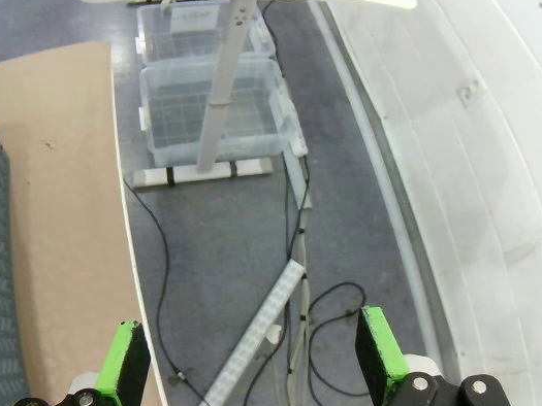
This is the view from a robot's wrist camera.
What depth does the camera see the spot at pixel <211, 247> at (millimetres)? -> 1246 mm
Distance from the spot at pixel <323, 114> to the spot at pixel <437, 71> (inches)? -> 21.1 in
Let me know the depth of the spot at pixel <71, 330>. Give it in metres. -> 0.280 m
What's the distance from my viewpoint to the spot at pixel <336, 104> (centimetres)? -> 161.3 cm
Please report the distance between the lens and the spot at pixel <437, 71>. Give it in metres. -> 1.183 m
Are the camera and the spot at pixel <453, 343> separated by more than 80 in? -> No
